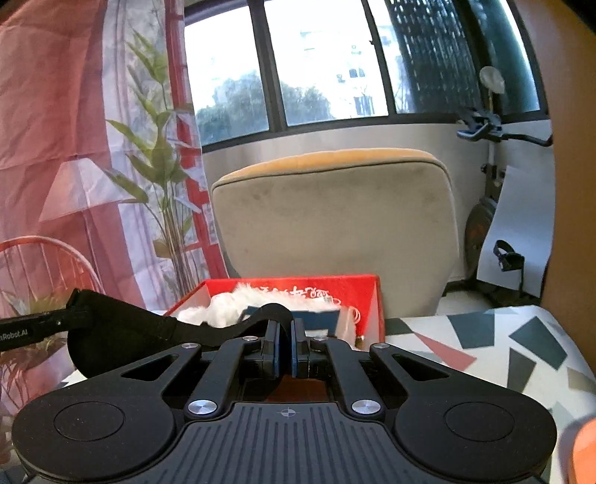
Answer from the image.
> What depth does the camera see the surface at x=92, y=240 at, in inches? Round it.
21 in
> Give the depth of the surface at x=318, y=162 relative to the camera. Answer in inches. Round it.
15 in
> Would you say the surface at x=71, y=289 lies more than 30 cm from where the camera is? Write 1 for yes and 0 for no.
1
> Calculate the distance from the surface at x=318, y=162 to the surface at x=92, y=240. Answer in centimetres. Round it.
52 cm
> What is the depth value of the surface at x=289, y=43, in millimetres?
1430 mm
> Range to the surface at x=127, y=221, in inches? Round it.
25 in
